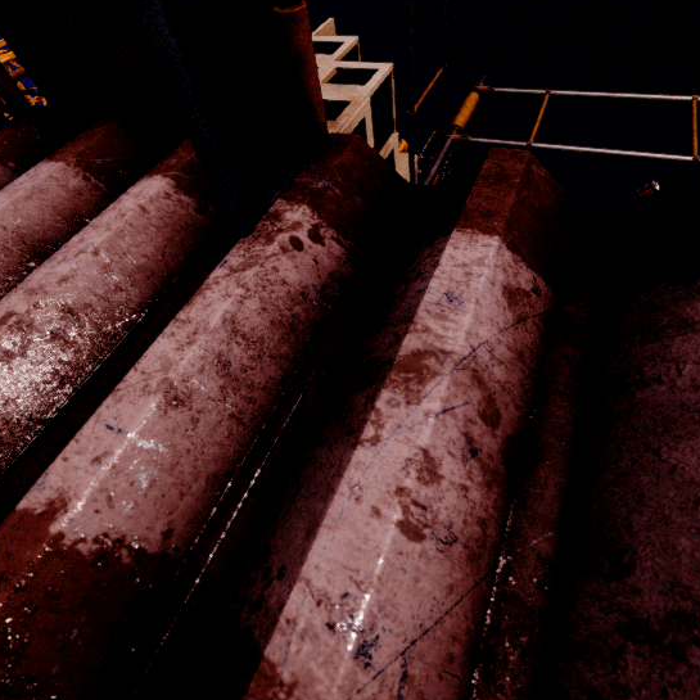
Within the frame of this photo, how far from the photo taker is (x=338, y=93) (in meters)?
22.5

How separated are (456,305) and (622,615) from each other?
1.76 ft

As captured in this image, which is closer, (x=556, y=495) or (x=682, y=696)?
(x=682, y=696)

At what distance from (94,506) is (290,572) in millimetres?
366

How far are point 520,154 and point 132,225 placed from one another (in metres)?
1.10

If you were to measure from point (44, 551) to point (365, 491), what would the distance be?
1.70 ft

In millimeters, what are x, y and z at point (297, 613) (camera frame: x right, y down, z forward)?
(-71, 351, 564)

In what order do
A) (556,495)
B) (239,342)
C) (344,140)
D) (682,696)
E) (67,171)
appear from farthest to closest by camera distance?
(67,171), (344,140), (239,342), (556,495), (682,696)

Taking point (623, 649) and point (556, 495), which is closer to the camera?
point (623, 649)

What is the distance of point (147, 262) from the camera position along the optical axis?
1.16 m

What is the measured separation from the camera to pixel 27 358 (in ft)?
3.19

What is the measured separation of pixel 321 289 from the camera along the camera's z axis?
105cm

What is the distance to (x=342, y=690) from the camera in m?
0.52

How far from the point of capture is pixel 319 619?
0.56 m

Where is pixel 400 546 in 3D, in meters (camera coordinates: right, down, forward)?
(0.07, 0.28, 0.60)

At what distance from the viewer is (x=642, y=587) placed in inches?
23.0

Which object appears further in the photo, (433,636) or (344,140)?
(344,140)

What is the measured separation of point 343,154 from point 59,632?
4.05 ft

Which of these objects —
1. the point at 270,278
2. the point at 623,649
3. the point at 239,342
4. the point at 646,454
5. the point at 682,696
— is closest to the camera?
the point at 682,696

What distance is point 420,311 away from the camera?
0.83 m

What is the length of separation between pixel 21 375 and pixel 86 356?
0.14m

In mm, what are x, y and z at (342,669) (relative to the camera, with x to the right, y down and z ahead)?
(-10, 394, 524)

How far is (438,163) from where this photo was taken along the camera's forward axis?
1807mm
